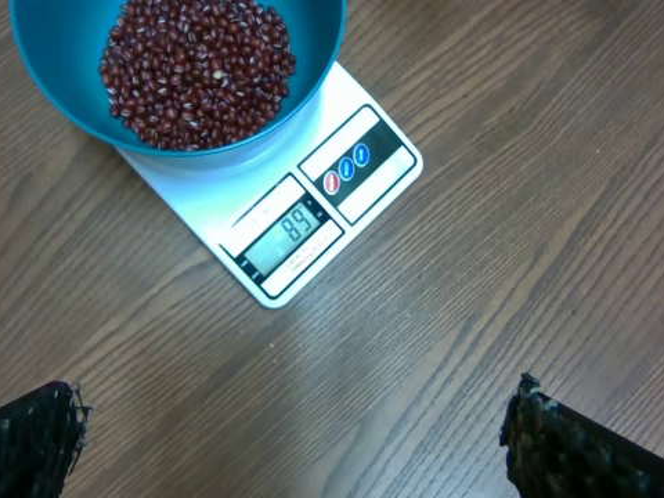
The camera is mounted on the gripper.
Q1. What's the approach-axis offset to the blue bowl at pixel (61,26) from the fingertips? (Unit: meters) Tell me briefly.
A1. About 0.206 metres, forward only.

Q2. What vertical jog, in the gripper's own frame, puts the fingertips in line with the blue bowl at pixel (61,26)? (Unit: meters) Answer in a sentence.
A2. In gripper coordinates, the vertical correction needed to align with the blue bowl at pixel (61,26) is 0.075 metres up.

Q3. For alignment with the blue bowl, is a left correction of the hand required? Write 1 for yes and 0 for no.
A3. 1

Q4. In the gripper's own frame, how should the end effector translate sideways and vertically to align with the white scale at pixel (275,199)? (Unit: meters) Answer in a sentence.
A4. It's 0.014 metres to the left and 0.029 metres down.

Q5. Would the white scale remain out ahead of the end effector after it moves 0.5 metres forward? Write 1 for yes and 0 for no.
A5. 0

